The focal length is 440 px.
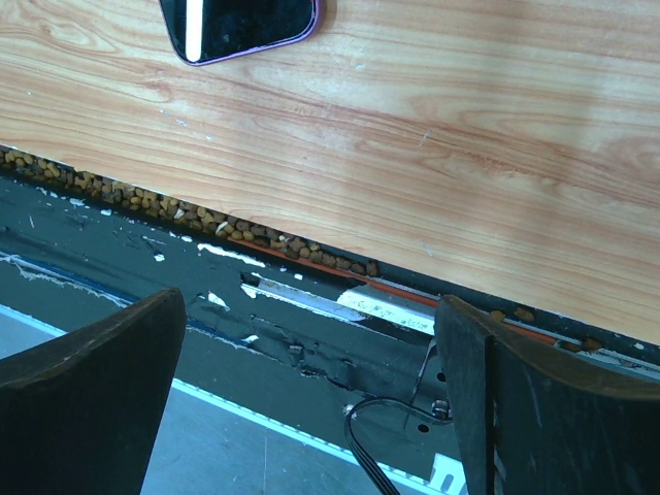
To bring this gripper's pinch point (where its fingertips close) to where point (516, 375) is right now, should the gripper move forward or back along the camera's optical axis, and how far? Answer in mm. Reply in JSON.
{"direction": "back", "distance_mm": 66}

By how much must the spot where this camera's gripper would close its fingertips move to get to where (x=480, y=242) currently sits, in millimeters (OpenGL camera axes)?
(73, 19, -45)

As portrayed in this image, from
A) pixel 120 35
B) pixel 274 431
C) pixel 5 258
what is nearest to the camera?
pixel 120 35

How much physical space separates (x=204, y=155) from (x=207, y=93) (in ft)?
0.10

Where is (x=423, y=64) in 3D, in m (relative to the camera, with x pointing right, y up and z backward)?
(0.036, 0.071, -0.171)

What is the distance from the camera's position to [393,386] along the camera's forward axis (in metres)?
0.25

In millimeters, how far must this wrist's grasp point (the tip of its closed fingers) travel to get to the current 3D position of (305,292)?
94

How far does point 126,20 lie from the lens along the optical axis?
8.12 inches

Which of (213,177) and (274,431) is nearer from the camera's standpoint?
(213,177)

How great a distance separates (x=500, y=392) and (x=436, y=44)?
0.13m

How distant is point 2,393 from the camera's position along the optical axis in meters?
0.07

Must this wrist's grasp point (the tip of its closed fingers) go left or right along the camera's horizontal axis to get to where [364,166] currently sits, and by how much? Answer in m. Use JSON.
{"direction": "right", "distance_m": 0.023}

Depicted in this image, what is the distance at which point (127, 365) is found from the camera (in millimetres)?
106

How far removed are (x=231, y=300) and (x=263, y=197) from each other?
0.07 metres

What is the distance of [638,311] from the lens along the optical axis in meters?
0.18

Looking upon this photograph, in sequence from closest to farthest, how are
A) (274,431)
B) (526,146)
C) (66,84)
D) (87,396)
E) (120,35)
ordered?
(87,396) → (526,146) → (120,35) → (66,84) → (274,431)

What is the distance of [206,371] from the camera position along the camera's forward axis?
297 millimetres

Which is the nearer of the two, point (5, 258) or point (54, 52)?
point (54, 52)

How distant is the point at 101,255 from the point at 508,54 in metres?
0.26

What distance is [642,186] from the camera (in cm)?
16.4

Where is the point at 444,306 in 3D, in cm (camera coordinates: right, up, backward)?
(3.5, -1.8, -13.4)

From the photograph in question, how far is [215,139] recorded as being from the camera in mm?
218

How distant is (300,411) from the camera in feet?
0.93

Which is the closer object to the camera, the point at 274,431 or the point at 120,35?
the point at 120,35

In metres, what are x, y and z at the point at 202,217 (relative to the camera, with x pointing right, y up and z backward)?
(-0.074, 0.018, -0.258)

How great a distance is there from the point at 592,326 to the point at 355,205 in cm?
12.4

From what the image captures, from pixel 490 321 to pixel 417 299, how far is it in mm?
115
